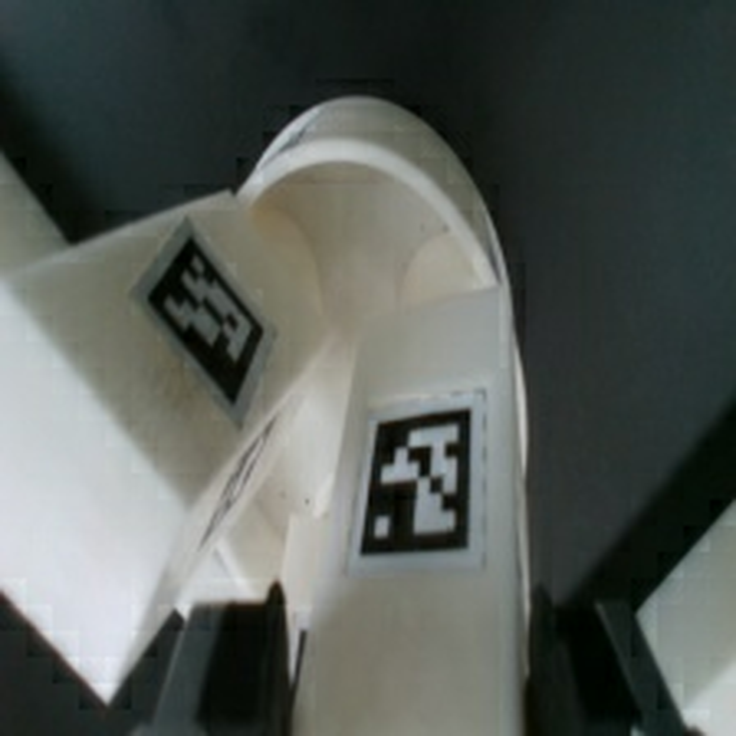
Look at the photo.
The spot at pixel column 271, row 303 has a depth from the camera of 5.6 in.
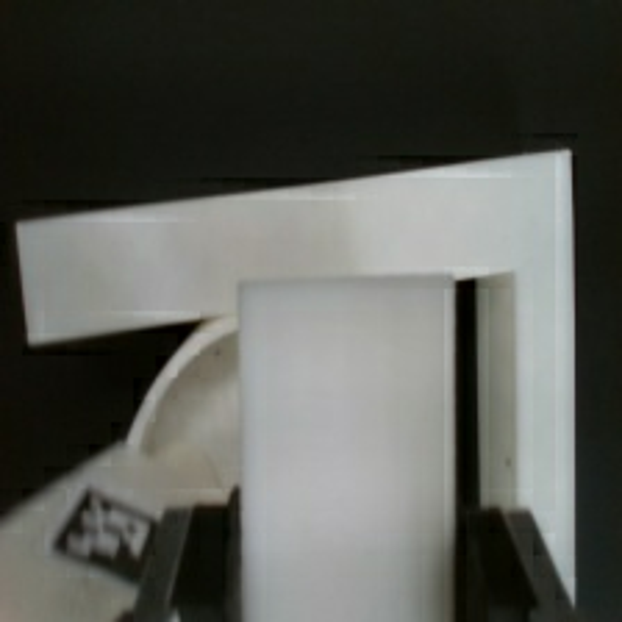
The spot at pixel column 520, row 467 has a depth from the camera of 5.8 in.
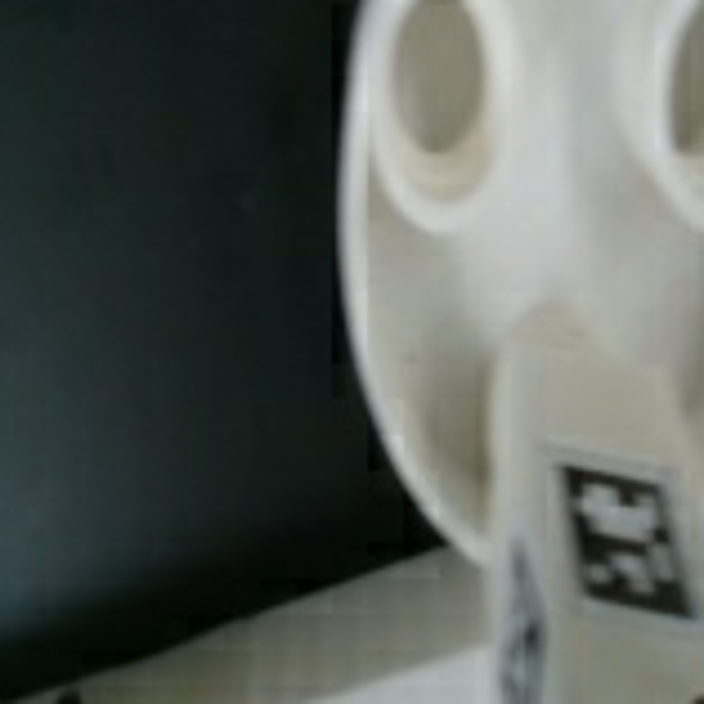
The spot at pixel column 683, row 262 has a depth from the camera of 6.9 in.
